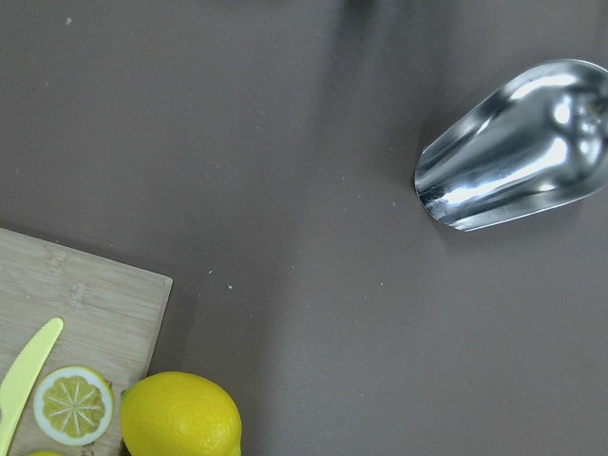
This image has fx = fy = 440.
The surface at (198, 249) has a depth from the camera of 35 cm.
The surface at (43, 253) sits 33 cm from the camera.
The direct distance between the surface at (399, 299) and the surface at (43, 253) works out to 27 cm.
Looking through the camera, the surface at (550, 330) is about 34 cm away.
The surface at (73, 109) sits 35 cm from the camera.
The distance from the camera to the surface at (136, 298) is 33 cm.
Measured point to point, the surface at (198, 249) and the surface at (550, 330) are 28 cm apart.
